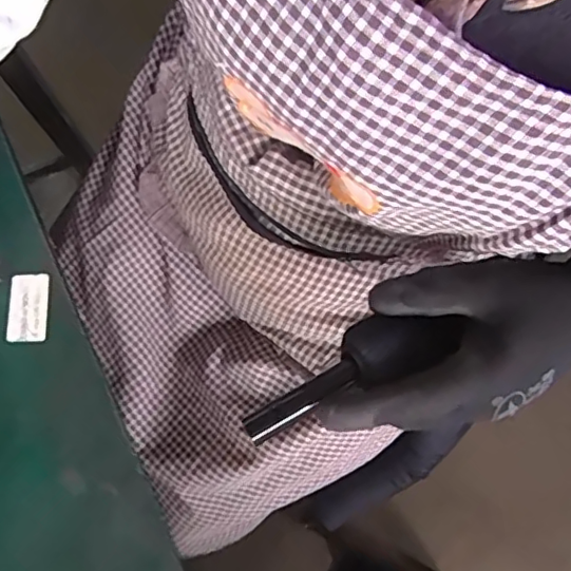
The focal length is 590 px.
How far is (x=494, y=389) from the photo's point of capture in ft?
0.92

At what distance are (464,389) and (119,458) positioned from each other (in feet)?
0.70

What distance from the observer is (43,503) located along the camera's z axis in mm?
354

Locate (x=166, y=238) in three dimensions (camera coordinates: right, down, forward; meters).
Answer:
(-0.110, -0.044, 0.540)

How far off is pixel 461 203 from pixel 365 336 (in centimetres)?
8.7

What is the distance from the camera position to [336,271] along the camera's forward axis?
0.43m

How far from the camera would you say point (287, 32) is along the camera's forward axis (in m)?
0.23

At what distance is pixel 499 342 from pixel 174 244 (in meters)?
0.34

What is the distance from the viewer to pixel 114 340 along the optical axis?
1.789 feet

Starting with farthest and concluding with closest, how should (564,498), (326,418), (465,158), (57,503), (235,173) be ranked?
(564,498), (235,173), (57,503), (326,418), (465,158)

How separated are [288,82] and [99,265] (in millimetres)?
353

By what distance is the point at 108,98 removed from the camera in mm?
1104

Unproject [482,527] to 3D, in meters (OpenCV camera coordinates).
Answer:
(0.346, 0.424, 1.043)

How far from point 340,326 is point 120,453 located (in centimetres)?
18.7

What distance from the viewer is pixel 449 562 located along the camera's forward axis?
101.9 cm

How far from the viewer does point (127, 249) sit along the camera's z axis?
0.54 m

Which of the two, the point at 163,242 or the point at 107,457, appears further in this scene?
the point at 163,242

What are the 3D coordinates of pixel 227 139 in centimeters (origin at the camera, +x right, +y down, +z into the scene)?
(-3.8, -9.6, 38.3)

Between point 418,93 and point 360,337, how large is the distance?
0.13 m

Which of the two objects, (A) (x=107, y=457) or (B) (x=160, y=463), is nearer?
(A) (x=107, y=457)

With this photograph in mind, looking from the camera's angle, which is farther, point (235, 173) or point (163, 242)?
point (163, 242)

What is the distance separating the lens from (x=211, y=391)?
1.757ft

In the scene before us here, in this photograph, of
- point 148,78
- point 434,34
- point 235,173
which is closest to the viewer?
point 434,34
